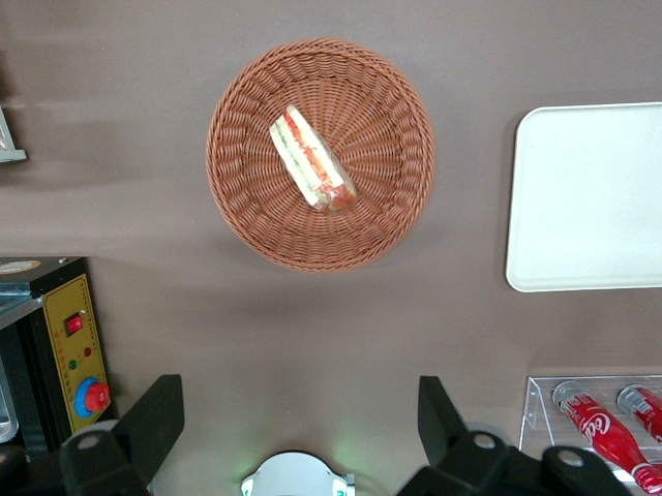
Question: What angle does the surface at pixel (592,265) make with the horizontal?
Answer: 0°

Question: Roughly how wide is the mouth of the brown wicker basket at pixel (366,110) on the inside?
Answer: 27.3 centimeters

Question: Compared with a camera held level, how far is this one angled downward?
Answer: 75°

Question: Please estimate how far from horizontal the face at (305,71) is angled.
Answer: 61°

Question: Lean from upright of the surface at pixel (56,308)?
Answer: 0°

